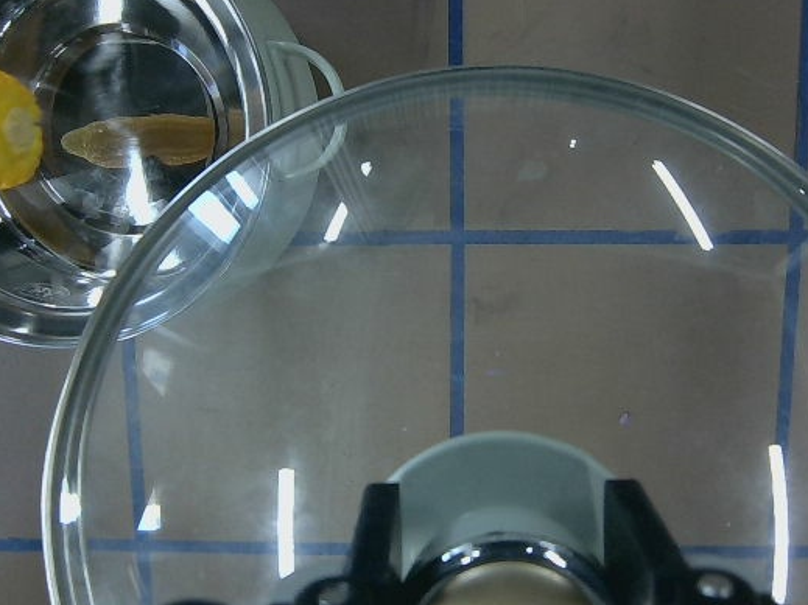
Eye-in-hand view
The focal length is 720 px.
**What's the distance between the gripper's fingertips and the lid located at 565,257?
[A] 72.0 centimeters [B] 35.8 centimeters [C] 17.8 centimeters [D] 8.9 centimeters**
[B] 35.8 centimeters

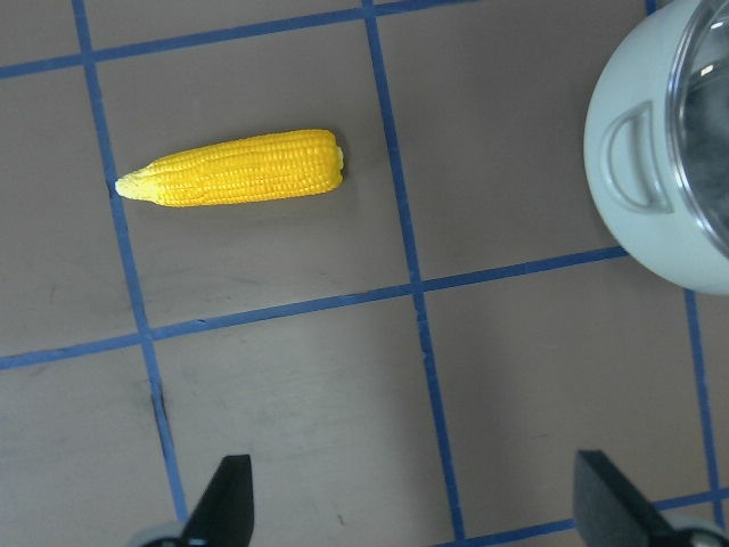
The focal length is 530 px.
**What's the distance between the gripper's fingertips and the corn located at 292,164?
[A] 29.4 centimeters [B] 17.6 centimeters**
[A] 29.4 centimeters

